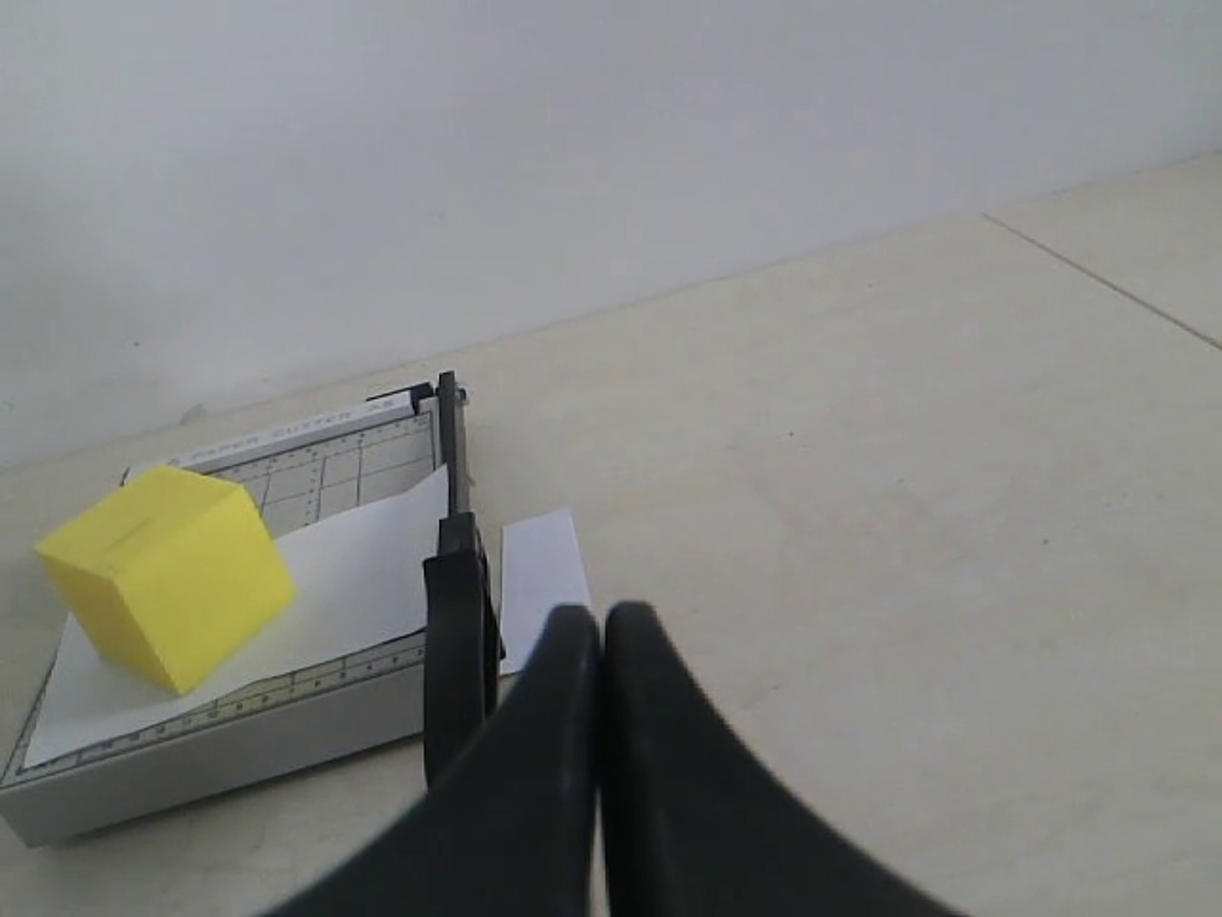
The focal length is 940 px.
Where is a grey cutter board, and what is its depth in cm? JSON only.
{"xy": [319, 467], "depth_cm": 50.6}
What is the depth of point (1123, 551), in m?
0.384
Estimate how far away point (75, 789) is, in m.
0.353
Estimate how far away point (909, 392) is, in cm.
51.3
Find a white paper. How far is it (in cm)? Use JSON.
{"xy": [541, 553], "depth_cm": 46.2}
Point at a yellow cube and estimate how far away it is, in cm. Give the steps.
Location: (172, 574)
Opposite edges: (89, 633), (260, 518)
Apparent span = √((260 − 89)² + (633 − 518)²) = 206 px
Physical span ≈ 8.1 cm
Distance from the camera = focal length × physical span ÷ apparent span = 940 × 8.1 ÷ 206 = 37.0 cm
